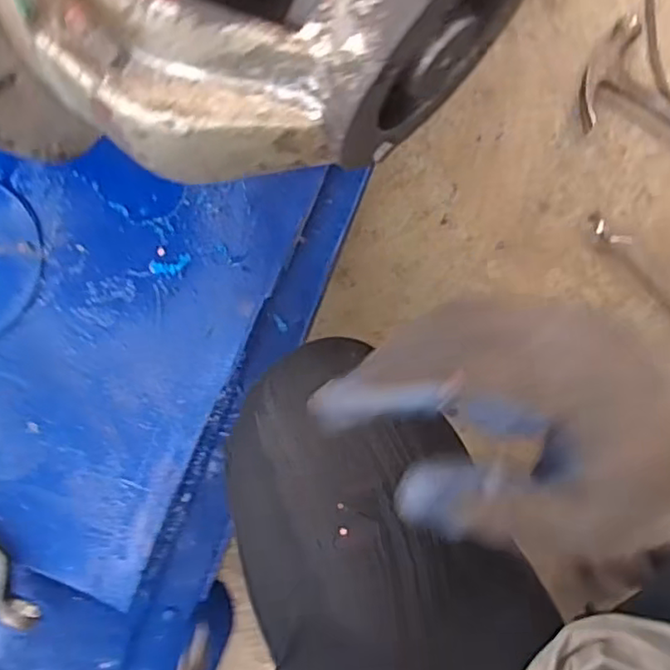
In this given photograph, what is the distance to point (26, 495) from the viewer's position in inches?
22.34

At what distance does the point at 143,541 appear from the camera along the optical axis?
55.3cm

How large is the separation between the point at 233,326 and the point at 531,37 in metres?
0.560

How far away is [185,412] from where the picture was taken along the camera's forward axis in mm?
581

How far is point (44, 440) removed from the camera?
58.0cm

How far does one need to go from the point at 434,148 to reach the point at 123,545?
23.65 inches

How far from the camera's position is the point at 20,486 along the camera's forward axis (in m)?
0.569

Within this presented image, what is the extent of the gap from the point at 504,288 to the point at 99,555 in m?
0.571

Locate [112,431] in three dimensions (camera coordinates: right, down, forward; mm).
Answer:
(-207, 93, 588)

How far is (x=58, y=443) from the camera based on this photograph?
1.906ft

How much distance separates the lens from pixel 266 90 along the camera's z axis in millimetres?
347

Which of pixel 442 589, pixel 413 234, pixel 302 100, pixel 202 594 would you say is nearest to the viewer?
pixel 302 100

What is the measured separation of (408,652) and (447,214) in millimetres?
584

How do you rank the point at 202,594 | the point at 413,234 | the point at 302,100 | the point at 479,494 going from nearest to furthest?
the point at 479,494
the point at 302,100
the point at 202,594
the point at 413,234

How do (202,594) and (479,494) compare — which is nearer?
(479,494)

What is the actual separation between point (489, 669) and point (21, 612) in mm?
410

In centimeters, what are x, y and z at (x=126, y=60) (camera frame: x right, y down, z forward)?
(-9.8, -12.5, 32.3)

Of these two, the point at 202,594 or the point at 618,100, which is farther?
the point at 618,100

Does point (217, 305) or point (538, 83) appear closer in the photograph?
point (217, 305)

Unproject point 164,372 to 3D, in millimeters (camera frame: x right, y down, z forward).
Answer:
(-158, 39, 592)

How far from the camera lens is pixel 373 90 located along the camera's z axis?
13.30 inches

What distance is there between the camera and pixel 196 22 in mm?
318

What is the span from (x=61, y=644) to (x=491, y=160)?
73.8cm
